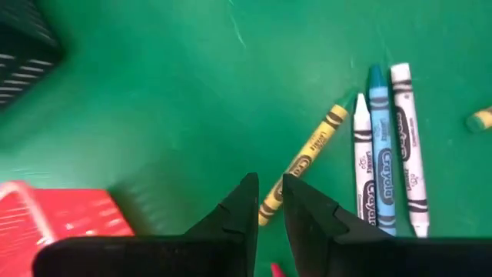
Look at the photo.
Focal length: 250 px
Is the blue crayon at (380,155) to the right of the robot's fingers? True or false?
true
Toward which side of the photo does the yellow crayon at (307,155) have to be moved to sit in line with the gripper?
left
